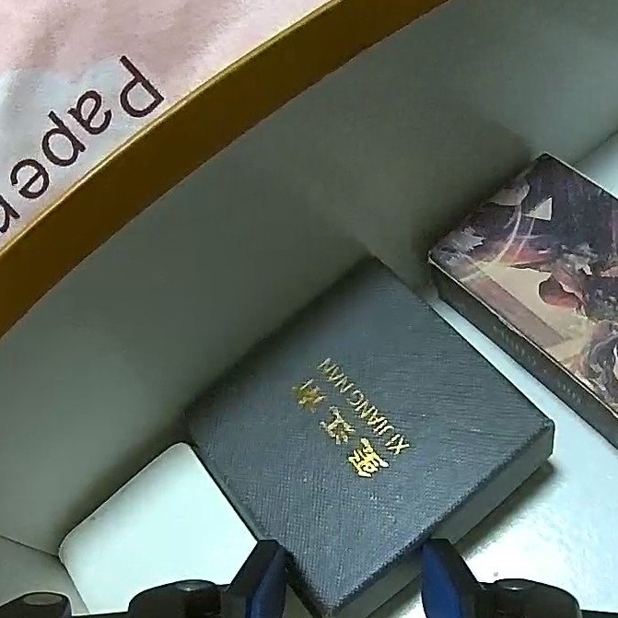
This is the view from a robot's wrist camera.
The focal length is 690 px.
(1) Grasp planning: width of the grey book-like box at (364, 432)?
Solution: 6.3 cm
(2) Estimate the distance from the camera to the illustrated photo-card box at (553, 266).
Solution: 17.3 cm
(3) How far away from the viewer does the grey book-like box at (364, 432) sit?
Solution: 15.1 cm
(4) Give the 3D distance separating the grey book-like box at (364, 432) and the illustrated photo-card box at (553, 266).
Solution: 6.8 cm
